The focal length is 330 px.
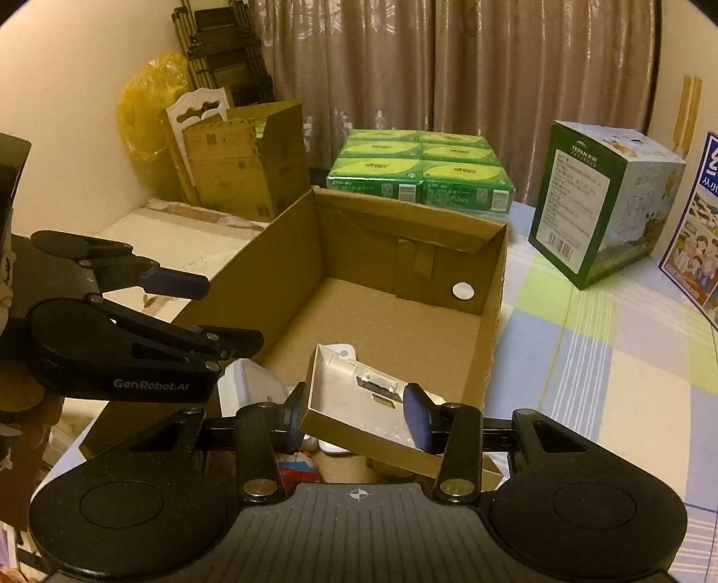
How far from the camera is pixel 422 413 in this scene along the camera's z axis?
4.03 inches

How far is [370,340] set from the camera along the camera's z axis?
365mm

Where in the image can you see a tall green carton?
[601,202]

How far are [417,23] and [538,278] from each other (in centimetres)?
125.5

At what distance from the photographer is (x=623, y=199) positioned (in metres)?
0.299

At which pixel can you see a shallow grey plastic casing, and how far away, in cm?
(354, 381), 14.0 cm

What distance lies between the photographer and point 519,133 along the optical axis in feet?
3.711

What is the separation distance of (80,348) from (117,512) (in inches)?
3.14

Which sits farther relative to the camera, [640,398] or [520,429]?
[640,398]

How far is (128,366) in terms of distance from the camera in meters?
0.099

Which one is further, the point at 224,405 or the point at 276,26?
the point at 276,26

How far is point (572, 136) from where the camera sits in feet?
1.040

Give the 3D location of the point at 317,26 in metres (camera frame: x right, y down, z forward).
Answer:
(-0.197, -1.344, 1.160)

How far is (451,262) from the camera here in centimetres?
34.1

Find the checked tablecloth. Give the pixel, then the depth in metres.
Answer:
[597, 368], 0.314 metres

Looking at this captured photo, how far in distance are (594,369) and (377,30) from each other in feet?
4.869

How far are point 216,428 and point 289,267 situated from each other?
0.925ft

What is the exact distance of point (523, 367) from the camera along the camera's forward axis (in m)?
0.328

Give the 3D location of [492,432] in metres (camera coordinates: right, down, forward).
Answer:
(0.038, 0.035, 0.087)

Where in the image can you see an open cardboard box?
[493, 314]

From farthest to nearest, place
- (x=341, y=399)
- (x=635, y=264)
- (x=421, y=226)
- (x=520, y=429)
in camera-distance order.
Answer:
(x=635, y=264) → (x=421, y=226) → (x=341, y=399) → (x=520, y=429)
